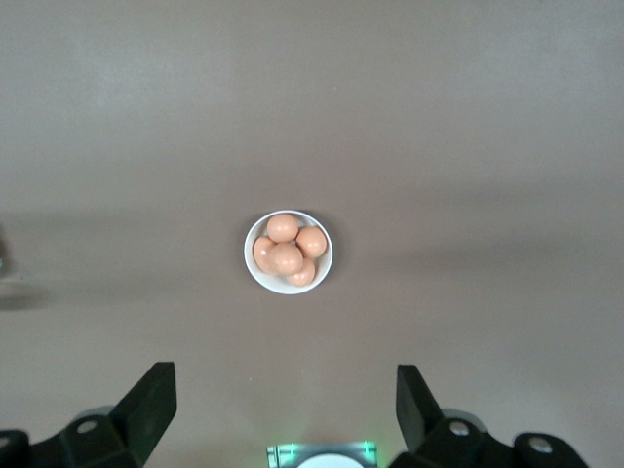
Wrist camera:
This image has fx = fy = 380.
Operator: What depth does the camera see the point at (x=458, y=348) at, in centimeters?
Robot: 60.7 centimeters
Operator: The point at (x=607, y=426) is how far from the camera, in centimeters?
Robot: 65.0 centimeters
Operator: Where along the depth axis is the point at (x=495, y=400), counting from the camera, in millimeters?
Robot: 637 millimeters
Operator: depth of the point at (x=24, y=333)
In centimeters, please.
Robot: 60.9 centimeters
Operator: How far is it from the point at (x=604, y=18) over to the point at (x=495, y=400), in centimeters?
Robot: 57.7 centimeters
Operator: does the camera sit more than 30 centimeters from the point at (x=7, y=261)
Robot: yep
